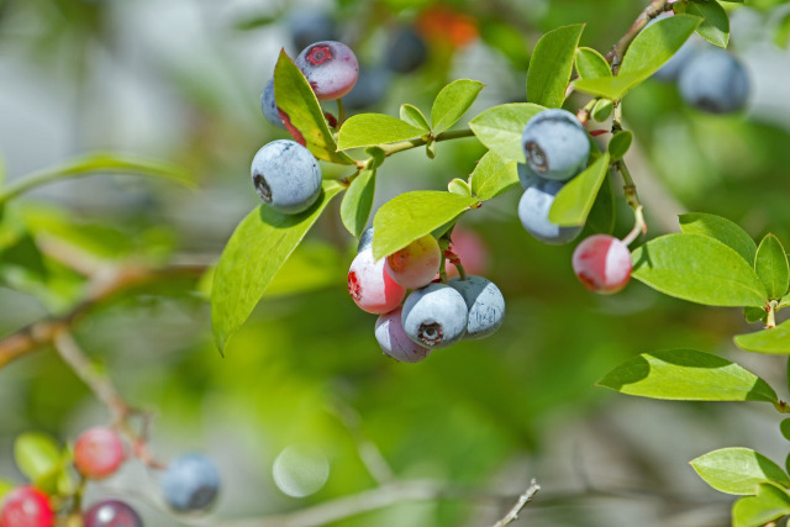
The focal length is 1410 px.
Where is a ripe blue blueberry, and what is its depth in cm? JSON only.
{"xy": [286, 177], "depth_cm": 27.7}
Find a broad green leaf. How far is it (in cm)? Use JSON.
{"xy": [686, 378], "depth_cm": 27.2}
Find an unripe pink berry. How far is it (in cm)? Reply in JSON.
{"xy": [373, 284], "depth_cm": 27.3}
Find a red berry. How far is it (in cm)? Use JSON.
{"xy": [602, 263], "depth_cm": 25.4}
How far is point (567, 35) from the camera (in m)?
0.265
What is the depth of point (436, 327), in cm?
26.3
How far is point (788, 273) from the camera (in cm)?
26.9
